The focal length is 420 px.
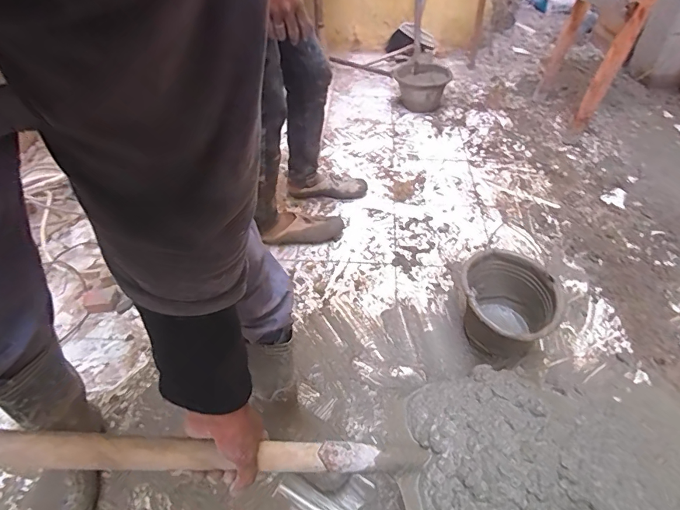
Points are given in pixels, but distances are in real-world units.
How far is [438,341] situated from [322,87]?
2.445 ft

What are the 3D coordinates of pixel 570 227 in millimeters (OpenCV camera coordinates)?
(738, -87, 1304)

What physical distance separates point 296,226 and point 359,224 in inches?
8.38

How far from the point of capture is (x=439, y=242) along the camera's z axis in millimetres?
1294

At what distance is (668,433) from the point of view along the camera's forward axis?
80.6 centimetres

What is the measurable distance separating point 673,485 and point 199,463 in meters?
0.81

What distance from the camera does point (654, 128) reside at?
1723mm

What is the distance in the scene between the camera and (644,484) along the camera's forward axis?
28.71 inches

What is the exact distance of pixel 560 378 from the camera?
93.6 centimetres

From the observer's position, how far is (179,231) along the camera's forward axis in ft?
0.86

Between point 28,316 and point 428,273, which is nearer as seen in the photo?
point 28,316

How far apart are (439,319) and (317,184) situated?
2.073 ft

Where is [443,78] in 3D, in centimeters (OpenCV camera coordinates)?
(45.7, -77.5, 182.7)

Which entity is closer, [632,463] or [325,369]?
[632,463]

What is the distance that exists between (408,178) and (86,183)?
136.3 centimetres

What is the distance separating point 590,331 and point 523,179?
2.179 ft

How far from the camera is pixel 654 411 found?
2.796ft

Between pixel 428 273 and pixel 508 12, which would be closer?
pixel 428 273

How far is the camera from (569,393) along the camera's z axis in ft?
2.96

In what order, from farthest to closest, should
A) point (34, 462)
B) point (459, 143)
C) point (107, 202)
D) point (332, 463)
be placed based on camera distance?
point (459, 143) > point (332, 463) > point (34, 462) > point (107, 202)

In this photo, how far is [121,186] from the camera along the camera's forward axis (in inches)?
9.55

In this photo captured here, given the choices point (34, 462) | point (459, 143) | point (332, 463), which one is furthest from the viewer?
point (459, 143)

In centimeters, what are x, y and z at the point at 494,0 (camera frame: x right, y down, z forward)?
(84.9, -139.2, 225.8)
